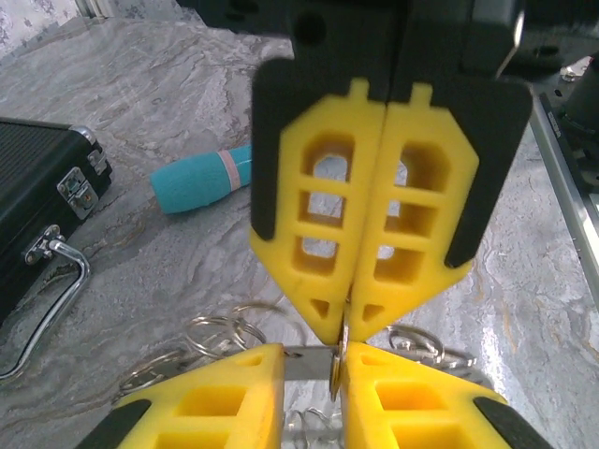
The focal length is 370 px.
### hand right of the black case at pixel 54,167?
yes

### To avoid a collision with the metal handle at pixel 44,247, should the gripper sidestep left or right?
right

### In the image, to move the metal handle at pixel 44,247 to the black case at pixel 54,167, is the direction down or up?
up

